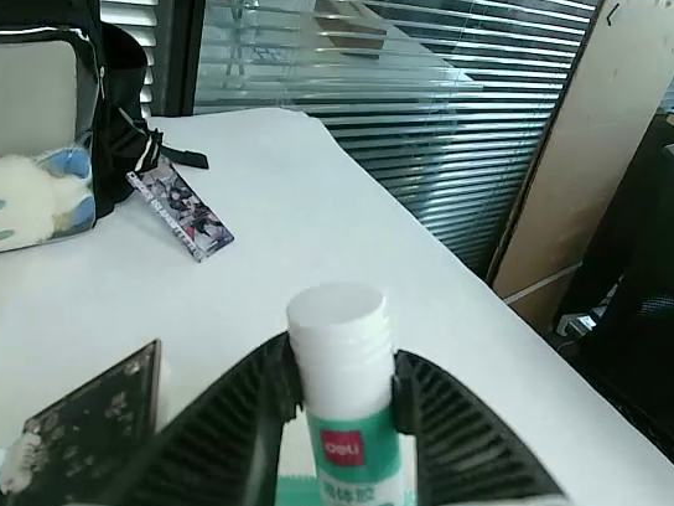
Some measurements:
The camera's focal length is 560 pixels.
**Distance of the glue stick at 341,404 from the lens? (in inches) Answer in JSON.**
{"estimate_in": 5.0}

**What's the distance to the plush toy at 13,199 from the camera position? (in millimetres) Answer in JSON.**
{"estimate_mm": 428}

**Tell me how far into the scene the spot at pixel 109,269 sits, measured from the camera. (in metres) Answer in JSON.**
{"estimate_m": 0.475}

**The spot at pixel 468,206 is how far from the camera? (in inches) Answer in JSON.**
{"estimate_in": 46.3}

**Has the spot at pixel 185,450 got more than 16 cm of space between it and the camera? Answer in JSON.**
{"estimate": false}

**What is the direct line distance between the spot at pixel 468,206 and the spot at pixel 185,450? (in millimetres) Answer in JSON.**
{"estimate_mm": 1131}

